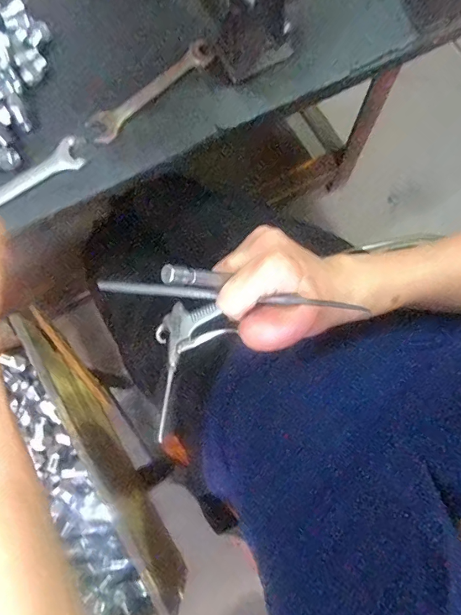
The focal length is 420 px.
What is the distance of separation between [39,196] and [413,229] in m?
1.046

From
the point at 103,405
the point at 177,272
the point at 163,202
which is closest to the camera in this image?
the point at 177,272

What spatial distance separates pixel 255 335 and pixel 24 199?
1.045ft

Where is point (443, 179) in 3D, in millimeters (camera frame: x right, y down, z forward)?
(548, -329, 1079)

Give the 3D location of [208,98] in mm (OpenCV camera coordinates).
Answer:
(-26, -238, 480)

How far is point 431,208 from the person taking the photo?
1.165 meters

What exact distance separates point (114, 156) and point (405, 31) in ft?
1.361

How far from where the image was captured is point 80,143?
1.513 feet

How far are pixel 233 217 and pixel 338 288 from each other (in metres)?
0.267

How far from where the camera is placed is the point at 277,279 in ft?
0.859

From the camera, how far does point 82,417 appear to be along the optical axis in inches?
19.64

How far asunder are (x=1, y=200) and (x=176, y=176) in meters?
0.189

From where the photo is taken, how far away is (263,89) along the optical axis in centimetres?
50.2

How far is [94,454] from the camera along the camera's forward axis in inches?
17.82

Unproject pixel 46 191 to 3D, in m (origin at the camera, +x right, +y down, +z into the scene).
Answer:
(-0.198, -0.125, 0.452)

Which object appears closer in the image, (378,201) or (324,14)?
(324,14)

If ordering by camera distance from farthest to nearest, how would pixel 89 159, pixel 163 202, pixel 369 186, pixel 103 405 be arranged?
pixel 369 186 > pixel 103 405 > pixel 163 202 > pixel 89 159

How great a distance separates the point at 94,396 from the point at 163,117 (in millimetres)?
359

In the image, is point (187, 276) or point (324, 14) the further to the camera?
point (324, 14)

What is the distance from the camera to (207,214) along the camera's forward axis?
527mm

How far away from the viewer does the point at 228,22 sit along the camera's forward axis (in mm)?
485

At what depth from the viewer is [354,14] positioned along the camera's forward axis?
54.5cm

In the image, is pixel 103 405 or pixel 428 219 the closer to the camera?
pixel 103 405
